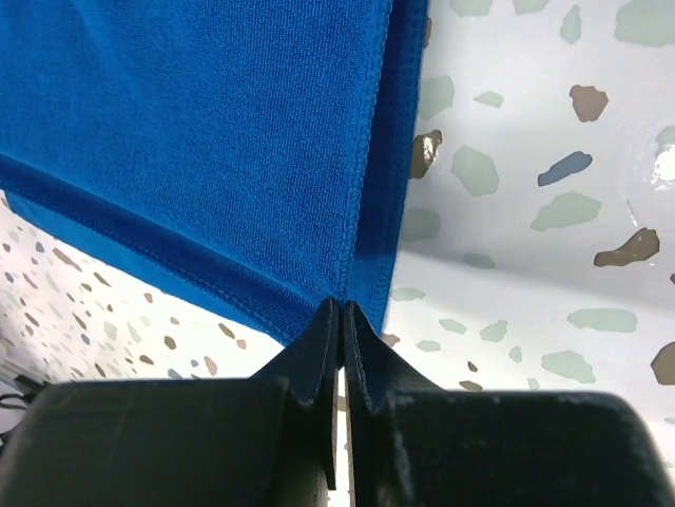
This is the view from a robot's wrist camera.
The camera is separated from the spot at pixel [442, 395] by 0.033m.
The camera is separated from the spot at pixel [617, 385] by 0.156m.
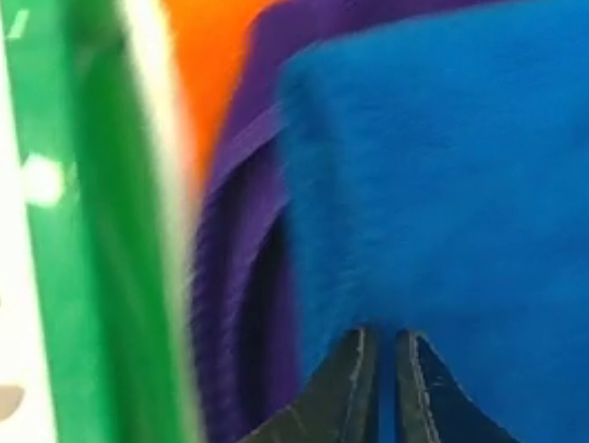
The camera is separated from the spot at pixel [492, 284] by 0.150m.
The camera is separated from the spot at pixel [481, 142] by 0.148m.
